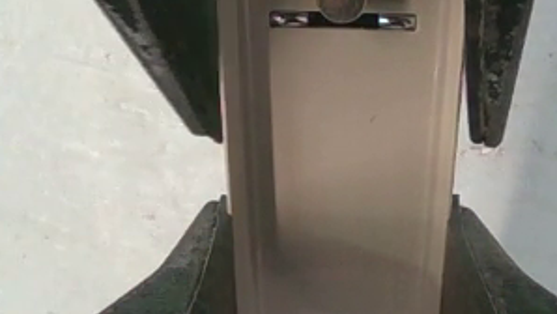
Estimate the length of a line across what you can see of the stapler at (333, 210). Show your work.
True size ~ 3.7 cm
Edge pixels: (232, 210), (449, 210)
Size in the image = 449 - 232 = 217 px
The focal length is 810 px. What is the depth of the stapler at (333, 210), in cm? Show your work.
Distance = focal length * true size / size in the image = 810 * 3.7 / 217 = 13.8 cm
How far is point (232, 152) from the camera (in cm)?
13.4
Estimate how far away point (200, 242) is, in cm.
12.0
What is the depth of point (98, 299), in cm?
25.6
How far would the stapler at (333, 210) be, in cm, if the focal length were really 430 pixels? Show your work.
Distance = focal length * true size / size in the image = 430 * 3.7 / 217 = 7.3 cm
